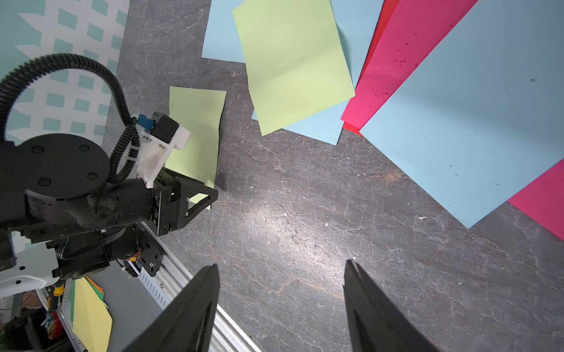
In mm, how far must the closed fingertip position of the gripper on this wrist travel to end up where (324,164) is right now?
206

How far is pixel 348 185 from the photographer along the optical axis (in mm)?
268

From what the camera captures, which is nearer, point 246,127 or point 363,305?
point 363,305

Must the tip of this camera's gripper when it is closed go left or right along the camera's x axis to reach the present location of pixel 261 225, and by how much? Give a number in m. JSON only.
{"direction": "left", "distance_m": 0.026}

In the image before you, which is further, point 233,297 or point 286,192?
point 233,297

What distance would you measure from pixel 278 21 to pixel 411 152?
26.3 cm

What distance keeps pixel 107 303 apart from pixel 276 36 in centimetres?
76.9

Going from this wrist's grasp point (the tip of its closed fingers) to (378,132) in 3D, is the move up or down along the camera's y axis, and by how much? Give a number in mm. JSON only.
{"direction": "up", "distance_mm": 95}

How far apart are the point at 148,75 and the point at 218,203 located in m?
0.337

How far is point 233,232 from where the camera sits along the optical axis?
355 mm

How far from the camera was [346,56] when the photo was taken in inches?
10.42

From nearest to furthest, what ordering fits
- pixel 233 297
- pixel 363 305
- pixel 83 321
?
pixel 363 305, pixel 233 297, pixel 83 321

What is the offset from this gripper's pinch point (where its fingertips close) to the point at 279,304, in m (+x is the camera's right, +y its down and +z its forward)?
(0.003, 0.152, 0.222)

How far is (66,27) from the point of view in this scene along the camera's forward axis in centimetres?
45.8

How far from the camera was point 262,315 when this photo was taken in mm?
332

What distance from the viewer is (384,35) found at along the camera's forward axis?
0.243m

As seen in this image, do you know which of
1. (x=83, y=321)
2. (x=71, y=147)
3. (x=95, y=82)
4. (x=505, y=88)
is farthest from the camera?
(x=83, y=321)

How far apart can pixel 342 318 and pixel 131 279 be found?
1.704ft

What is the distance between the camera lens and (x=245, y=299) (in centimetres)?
34.7

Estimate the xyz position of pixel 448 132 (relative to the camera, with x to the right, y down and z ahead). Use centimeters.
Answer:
(19.0, -3.9, 21.8)

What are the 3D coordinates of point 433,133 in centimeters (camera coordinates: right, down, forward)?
(17.8, -3.9, 22.4)

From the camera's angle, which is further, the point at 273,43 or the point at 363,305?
the point at 273,43

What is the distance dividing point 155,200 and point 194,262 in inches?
7.76

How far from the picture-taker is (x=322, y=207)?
0.932 ft

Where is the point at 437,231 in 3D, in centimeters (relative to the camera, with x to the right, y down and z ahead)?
(18.4, 6.6, 22.6)

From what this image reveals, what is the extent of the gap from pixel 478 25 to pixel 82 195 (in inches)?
16.38

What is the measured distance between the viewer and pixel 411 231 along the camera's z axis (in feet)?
0.778
